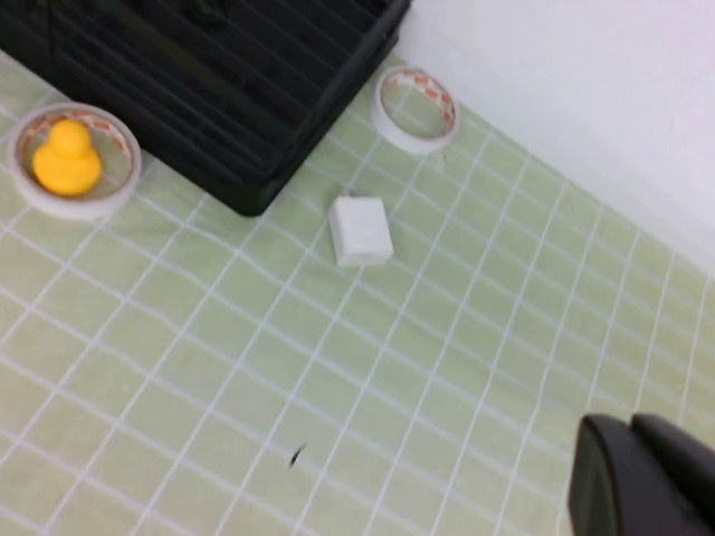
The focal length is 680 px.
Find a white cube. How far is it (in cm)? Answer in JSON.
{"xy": [355, 218], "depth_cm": 55.6}
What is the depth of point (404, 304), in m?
0.575
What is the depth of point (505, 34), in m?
0.637
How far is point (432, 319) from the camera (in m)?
0.580
